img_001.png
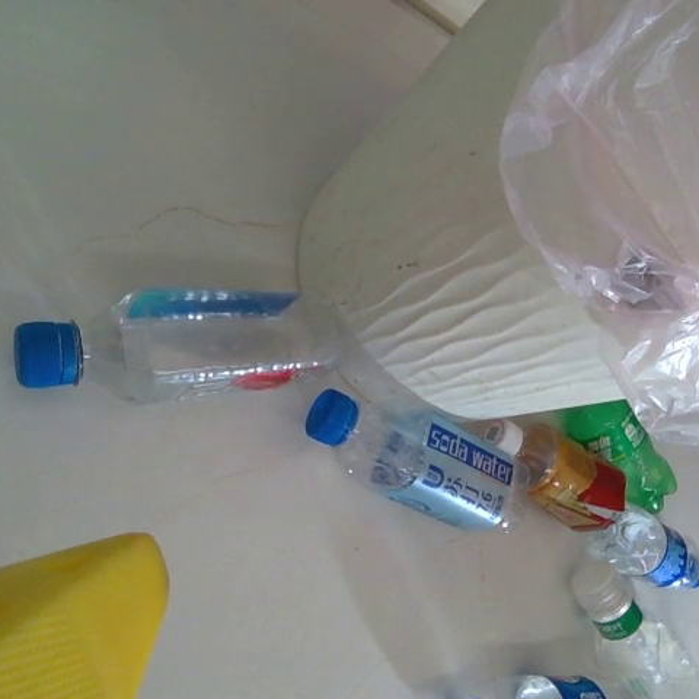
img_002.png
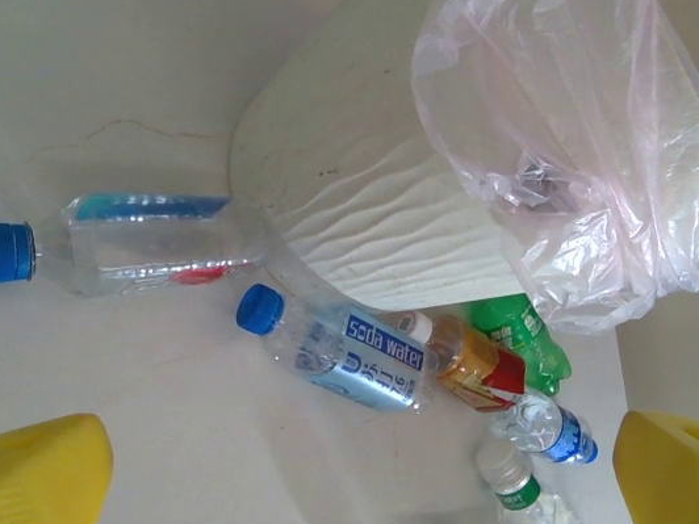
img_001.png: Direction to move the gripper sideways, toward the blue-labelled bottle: left.
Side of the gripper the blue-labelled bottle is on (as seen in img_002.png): left
